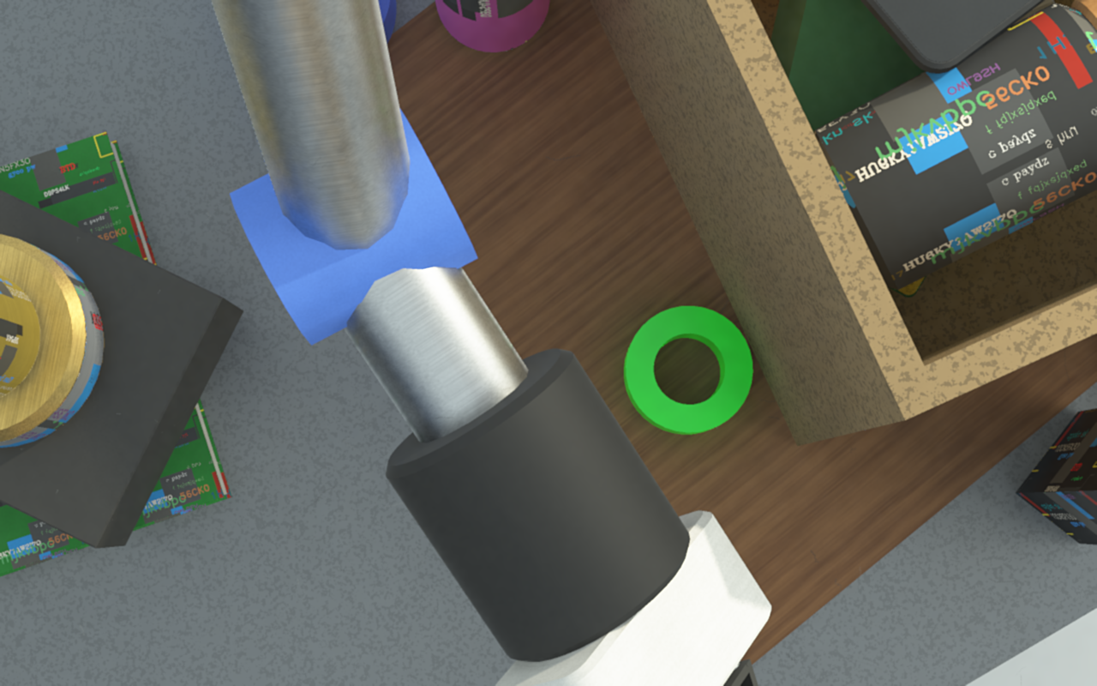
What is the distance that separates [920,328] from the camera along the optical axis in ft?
2.40

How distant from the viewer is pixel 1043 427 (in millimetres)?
731

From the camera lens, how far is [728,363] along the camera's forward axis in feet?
2.34

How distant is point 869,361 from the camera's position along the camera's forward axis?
1.712 ft

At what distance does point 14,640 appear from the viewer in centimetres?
72.0

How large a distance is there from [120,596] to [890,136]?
0.40 meters

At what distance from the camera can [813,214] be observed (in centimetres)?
51.6

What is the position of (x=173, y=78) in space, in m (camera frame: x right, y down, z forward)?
(-0.175, -0.124, 0.747)

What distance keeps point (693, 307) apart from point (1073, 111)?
0.21 meters

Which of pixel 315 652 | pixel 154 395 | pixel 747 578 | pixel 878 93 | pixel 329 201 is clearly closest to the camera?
pixel 329 201

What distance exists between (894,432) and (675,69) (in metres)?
0.21

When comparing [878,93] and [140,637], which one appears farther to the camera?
[140,637]

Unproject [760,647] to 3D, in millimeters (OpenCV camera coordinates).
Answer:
(95, 137, 719)

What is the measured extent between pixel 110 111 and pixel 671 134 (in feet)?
0.86

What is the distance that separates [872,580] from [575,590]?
0.879 ft

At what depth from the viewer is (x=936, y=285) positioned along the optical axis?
73.3 centimetres

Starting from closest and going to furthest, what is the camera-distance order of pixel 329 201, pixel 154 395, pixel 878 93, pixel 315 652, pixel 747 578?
pixel 329 201
pixel 747 578
pixel 878 93
pixel 154 395
pixel 315 652

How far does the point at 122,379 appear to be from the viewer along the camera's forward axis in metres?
0.67

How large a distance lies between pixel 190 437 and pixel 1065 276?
15.90 inches

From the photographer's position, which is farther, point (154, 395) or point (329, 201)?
point (154, 395)

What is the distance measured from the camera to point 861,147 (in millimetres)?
573

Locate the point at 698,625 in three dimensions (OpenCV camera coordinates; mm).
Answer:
(50, 93, 529)

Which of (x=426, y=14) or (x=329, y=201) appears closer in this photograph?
(x=329, y=201)
